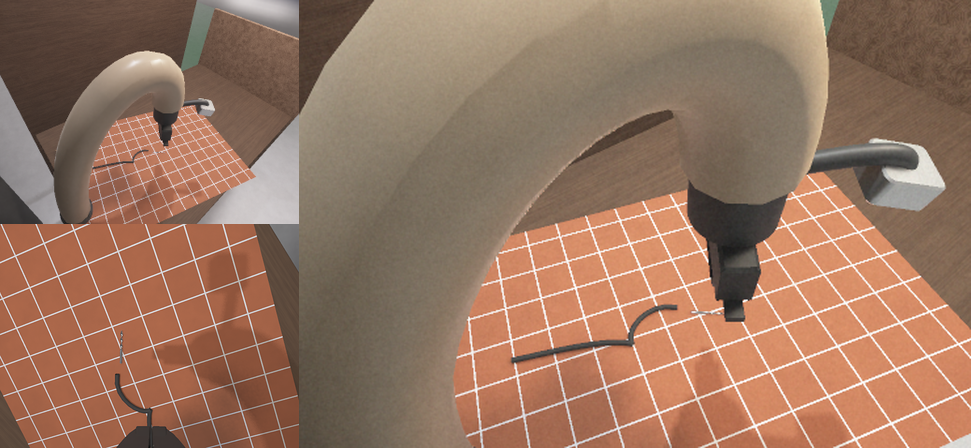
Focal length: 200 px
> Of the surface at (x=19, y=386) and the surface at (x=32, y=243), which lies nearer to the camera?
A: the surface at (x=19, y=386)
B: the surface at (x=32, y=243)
B
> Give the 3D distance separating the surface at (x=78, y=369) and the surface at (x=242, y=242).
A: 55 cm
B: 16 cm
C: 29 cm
C
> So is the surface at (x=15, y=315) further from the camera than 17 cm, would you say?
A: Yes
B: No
A
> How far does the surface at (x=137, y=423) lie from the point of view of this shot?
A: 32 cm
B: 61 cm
A
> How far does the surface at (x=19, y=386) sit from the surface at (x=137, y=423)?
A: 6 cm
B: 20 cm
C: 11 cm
B
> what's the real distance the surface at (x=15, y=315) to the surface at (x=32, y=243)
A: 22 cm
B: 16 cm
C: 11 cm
C
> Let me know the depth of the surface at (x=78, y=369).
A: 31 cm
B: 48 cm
A
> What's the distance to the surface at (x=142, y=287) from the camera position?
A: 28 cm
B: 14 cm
A
